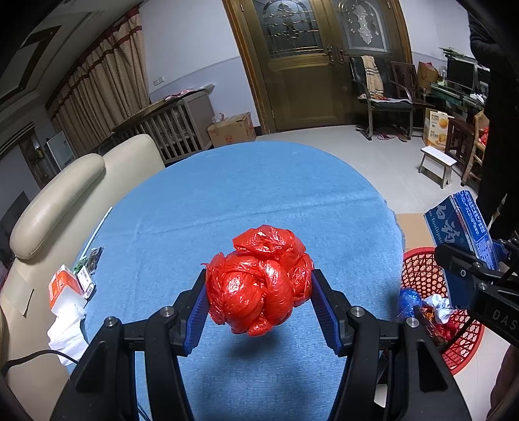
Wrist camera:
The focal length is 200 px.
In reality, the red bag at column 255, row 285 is 4.6 cm wide.
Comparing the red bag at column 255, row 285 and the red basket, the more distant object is the red basket.
